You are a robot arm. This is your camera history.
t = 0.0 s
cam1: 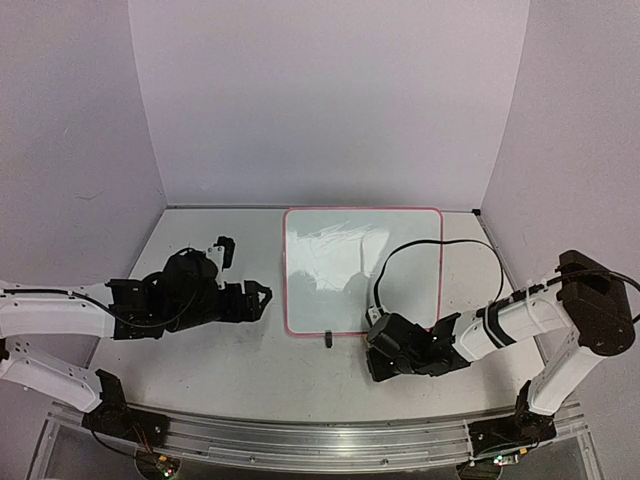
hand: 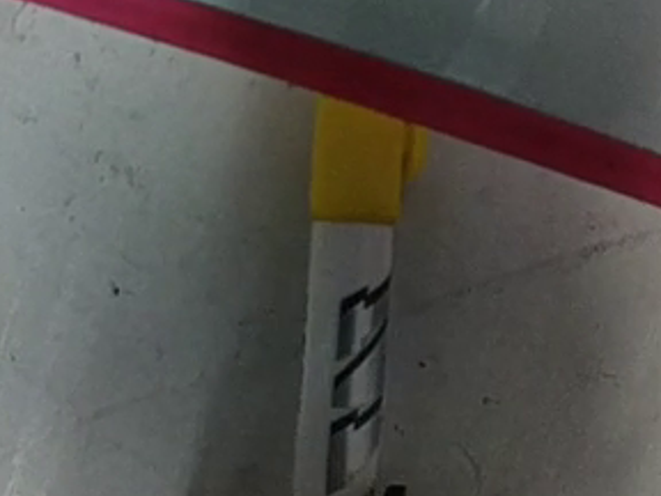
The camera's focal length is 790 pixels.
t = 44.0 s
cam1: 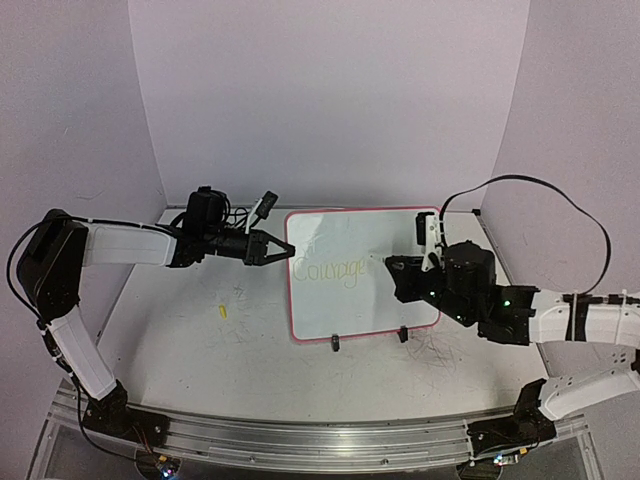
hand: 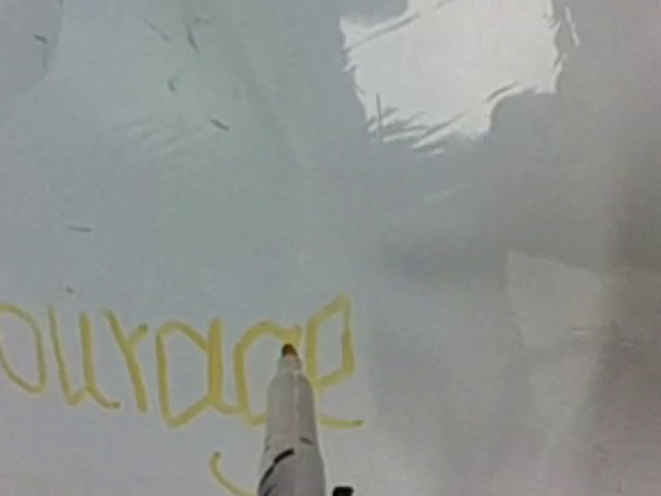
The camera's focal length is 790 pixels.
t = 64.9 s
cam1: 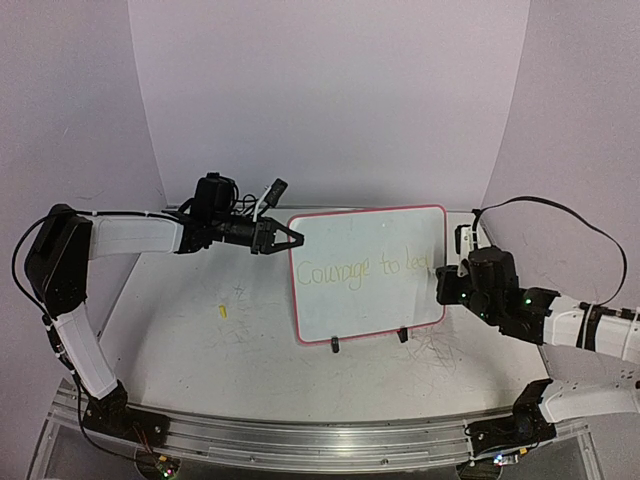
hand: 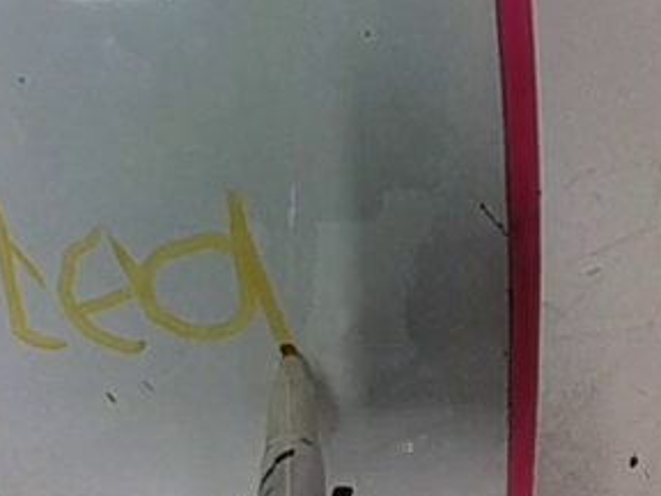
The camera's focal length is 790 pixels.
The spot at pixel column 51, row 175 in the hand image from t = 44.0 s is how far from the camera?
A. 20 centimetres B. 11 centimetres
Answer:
A
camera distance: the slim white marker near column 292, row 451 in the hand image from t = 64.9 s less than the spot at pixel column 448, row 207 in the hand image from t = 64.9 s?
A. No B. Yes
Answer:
B
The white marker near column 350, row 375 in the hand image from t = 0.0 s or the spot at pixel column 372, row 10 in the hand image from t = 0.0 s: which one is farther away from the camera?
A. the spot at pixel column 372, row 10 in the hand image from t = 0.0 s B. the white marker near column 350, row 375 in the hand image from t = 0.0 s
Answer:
B
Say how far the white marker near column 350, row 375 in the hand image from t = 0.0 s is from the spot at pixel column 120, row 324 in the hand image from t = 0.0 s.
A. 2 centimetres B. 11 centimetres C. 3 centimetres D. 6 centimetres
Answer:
C
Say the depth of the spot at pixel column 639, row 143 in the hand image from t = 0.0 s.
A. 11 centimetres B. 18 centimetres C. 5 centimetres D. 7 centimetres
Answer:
D
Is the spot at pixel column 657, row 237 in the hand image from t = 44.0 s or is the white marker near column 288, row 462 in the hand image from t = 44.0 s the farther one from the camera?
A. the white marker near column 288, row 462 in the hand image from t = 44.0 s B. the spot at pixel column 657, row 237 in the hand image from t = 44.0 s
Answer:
B
